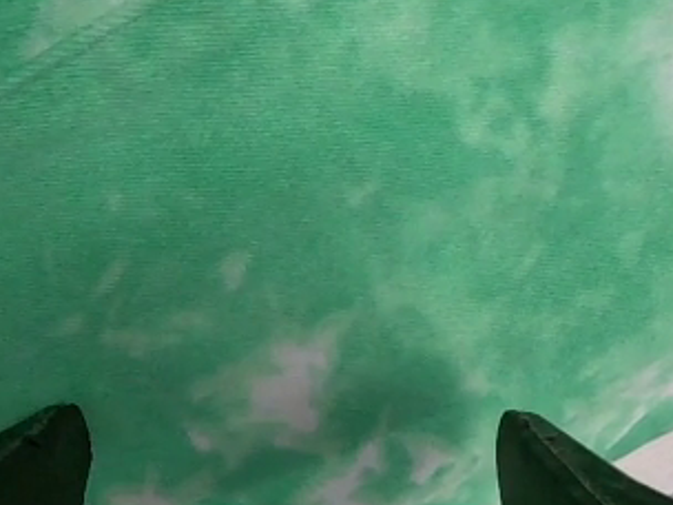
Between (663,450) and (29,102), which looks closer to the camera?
(29,102)

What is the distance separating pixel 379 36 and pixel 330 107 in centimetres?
1.3

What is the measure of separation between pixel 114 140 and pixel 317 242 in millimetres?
37

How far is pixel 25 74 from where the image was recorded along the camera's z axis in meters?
0.119

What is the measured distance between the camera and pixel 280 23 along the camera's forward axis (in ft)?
0.416

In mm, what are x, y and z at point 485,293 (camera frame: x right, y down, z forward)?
(27, 8, 159)

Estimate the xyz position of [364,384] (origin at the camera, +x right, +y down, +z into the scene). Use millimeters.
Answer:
(5, 24, 159)

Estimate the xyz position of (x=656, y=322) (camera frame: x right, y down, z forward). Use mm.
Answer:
(65, 14, 177)

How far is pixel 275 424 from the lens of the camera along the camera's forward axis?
158 millimetres

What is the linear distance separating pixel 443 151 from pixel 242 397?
55mm

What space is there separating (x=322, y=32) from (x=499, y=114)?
3.4cm

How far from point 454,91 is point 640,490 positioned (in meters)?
0.068

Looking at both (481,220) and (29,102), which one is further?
(481,220)

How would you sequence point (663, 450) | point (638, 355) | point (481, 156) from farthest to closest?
point (663, 450) → point (638, 355) → point (481, 156)

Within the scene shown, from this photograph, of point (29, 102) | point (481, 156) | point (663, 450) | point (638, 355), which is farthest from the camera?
point (663, 450)

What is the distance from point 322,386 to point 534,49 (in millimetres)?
67

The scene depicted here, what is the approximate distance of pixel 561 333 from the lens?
0.555 feet

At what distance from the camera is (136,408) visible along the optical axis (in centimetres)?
14.7

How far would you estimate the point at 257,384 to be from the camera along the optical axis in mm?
152

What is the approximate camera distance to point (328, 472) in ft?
0.546

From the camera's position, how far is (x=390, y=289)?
5.99 inches

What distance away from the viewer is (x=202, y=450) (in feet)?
0.509

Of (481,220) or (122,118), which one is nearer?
(122,118)
